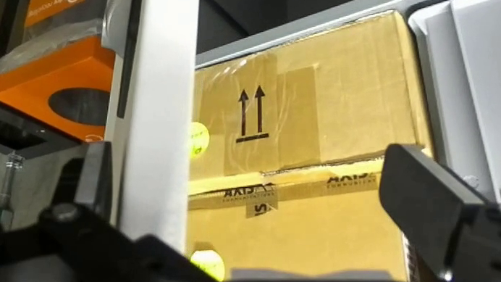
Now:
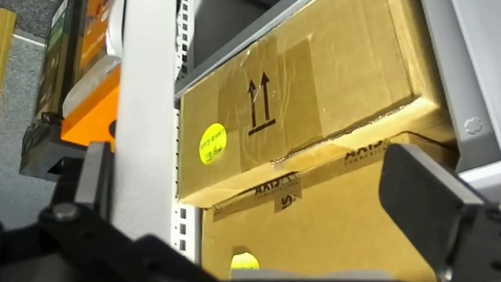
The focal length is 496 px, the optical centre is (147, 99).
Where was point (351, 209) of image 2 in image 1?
[330, 228]
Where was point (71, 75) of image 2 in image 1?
[8, 29]
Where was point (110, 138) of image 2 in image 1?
[46, 105]
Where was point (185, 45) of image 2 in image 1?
hidden
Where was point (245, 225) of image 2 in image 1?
[209, 223]
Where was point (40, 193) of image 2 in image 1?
out of view
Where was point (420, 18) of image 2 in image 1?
[422, 76]
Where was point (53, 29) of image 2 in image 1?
out of view
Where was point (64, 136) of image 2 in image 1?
out of view
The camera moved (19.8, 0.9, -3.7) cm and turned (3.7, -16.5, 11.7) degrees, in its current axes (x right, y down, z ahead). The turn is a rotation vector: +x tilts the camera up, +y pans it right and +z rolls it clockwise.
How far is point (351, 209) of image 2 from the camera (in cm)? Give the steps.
Match in image 1: (330, 228)
Lens distortion: small
Corrected for the turn = (330, 228) rotated by (-3.7, 16.5, -11.7) degrees = (555, 225)
Disparity in x = 555 − 351 = 204 px
Pixels from centre = 555 − 147 = 408 px
Depth = (focal length × move right − pixels from centre × move ahead) / disparity = (496 × 19.8 − 408 × (-3.7)) / 204 = (9820.8 − (-1509.6)) / 204 = 11330.4 / 204 = 55.5 cm
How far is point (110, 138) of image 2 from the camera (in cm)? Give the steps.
Match in image 1: (46, 105)
Lens distortion: small
Corrected for the turn = (46, 105) rotated by (-3.7, 16.5, -11.7) degrees = (196, 142)
Disparity in x = 196 − 110 = 86 px
Pixels from centre = 196 − 147 = 49 px
Depth = (focal length × move right − pixels from centre × move ahead) / disparity = (496 × 19.8 − 49 × (-3.7)) / 86 = (9820.8 − (-181.3)) / 86 = 10002.1 / 86 = 116.3 cm
